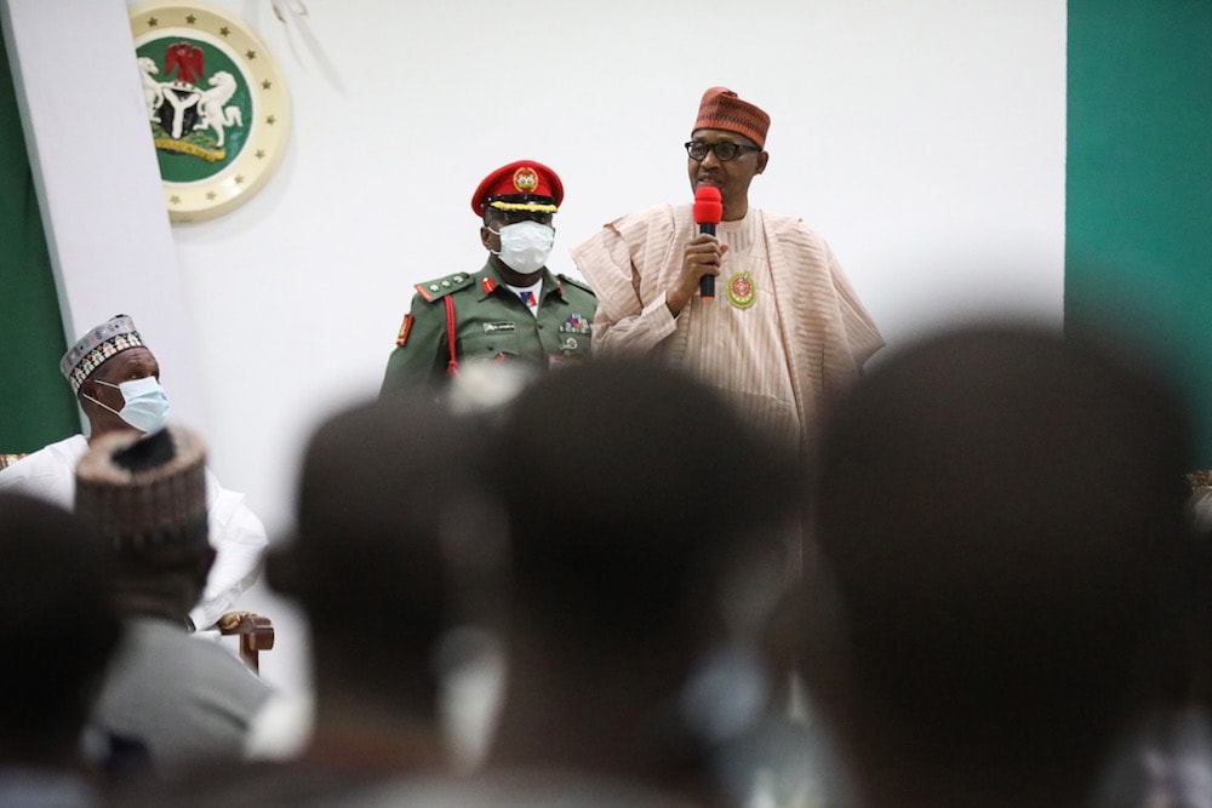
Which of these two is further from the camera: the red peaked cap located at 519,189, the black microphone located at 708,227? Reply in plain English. Seen from the camera, of the red peaked cap located at 519,189 and the black microphone located at 708,227 the further one is the red peaked cap.
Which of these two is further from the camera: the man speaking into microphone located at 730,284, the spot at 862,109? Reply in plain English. Seen from the camera, of the man speaking into microphone located at 730,284 and the spot at 862,109 the further one is the spot at 862,109.
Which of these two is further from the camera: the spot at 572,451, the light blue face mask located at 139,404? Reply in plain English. Seen from the camera, of the spot at 572,451 and the light blue face mask located at 139,404 the further one is the light blue face mask located at 139,404.
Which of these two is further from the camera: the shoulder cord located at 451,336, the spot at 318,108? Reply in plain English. Seen from the camera, of the shoulder cord located at 451,336 and the spot at 318,108 the further one is the spot at 318,108.
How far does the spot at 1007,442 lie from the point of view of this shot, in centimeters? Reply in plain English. The spot at 1007,442 lies at roughly 209.8 cm from the camera.
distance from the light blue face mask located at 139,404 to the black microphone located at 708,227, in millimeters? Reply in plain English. Measured point to point, the light blue face mask located at 139,404 and the black microphone located at 708,227 are 1354 mm apart.
